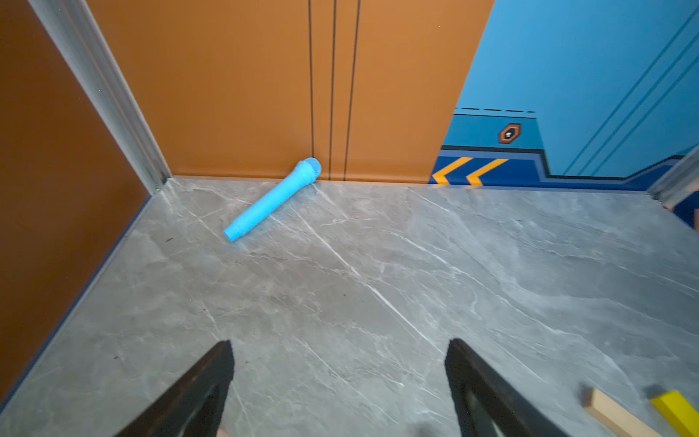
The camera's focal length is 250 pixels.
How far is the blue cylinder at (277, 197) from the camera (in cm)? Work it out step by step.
True size ≈ 22.6 cm
Edges: (230, 240), (318, 161)
Apparent size = √((318 − 230)² + (240 − 161)²) = 118 px
Depth = focal length × true size / apparent size = 250 × 22.6 / 118 = 47.9 cm
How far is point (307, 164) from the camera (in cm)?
50.7
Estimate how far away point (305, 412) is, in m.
0.277
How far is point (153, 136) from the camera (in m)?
0.496
